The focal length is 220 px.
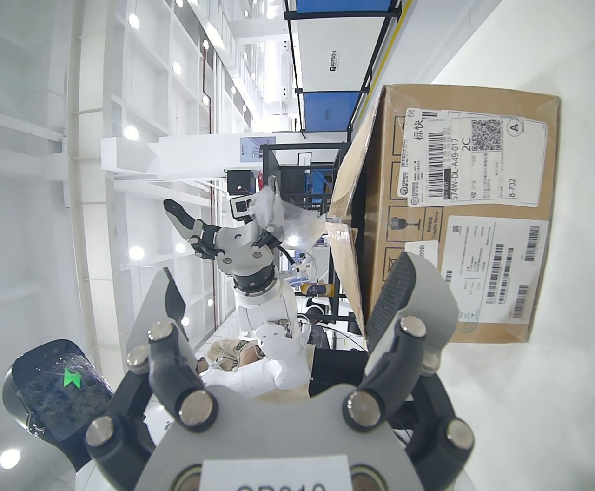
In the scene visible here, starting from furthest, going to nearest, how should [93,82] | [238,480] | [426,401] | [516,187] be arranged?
[93,82] → [516,187] → [426,401] → [238,480]

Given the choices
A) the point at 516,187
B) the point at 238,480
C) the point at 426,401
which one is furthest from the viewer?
the point at 516,187

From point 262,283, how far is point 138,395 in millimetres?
253

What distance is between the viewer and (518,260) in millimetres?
199

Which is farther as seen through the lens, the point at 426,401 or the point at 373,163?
the point at 373,163

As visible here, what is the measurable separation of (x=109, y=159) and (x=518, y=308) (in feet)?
14.419

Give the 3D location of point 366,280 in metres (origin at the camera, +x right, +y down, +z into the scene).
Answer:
(0.080, 0.040, 0.245)

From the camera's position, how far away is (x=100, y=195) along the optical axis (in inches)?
128.39

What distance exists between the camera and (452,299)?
0.079 meters

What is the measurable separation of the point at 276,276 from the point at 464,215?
0.798 feet

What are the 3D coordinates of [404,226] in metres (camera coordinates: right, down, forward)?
(0.102, -0.016, 0.206)

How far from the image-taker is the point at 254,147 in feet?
12.111

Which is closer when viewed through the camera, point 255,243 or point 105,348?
point 255,243

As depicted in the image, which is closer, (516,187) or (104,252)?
(516,187)

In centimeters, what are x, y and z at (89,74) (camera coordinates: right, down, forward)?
(-294.4, -247.0, 294.0)

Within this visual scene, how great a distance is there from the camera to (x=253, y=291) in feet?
1.063

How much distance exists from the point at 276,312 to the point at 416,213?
0.262 metres

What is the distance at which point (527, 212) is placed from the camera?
19.1cm

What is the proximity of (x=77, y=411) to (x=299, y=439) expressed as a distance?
0.623 metres

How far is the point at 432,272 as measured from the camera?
0.085 meters

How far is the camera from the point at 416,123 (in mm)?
191

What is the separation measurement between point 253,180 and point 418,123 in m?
3.764

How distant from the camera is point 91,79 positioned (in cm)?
294.9
